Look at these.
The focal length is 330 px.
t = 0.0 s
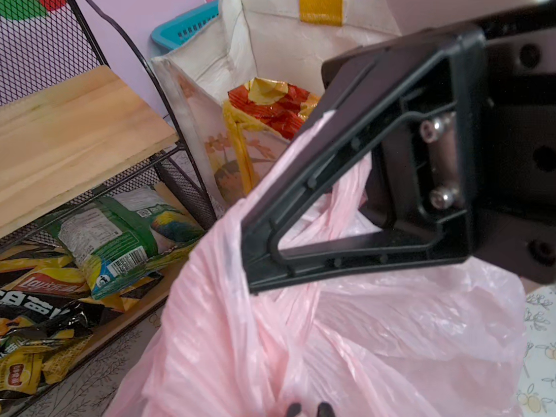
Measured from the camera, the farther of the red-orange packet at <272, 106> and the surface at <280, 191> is the red-orange packet at <272, 106>.
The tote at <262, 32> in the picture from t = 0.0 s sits 33.3 cm from the camera.
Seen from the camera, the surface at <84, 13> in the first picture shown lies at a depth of 48.5 cm.
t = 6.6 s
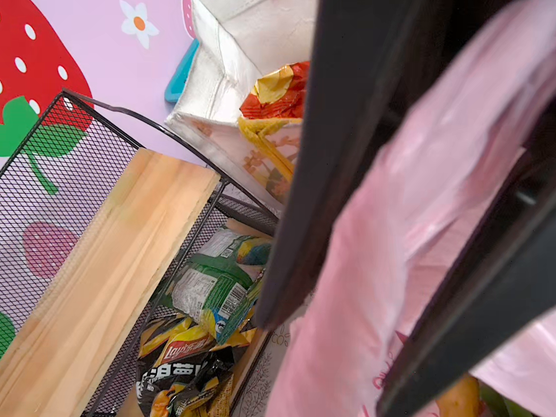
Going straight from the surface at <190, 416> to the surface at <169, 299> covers 12.4 cm.
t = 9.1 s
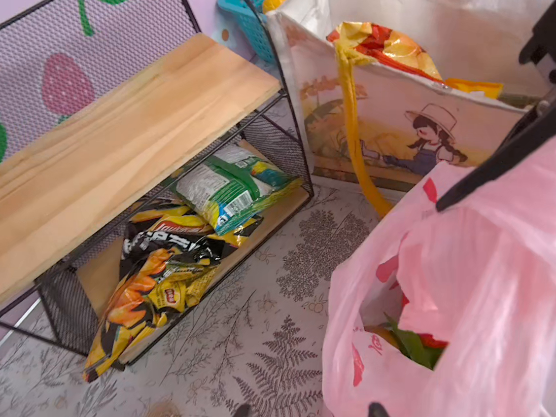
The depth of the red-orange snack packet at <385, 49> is 32.5 cm.
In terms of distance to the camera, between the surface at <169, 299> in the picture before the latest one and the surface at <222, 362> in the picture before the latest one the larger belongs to the surface at <169, 299> in the picture before the latest one.
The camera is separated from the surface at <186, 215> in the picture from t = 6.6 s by 28.5 cm.
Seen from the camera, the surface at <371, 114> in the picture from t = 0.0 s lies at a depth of 8.5 cm.
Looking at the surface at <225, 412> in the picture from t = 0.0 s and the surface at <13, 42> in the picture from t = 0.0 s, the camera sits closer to the surface at <225, 412> in the picture from t = 0.0 s.
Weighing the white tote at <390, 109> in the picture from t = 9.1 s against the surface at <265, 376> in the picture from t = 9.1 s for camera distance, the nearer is the white tote at <390, 109> in the picture from t = 9.1 s.
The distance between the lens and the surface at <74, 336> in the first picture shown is 29.5 cm.
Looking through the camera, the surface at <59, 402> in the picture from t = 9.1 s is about 38.4 cm away.
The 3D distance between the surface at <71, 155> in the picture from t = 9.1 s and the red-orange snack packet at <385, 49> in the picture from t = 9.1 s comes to 31.4 cm.
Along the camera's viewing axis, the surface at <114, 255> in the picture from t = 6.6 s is 31.8 cm out.
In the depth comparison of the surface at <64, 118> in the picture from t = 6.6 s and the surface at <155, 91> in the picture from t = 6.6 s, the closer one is the surface at <64, 118> in the picture from t = 6.6 s.
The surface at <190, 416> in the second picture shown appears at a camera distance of 32.5 cm.
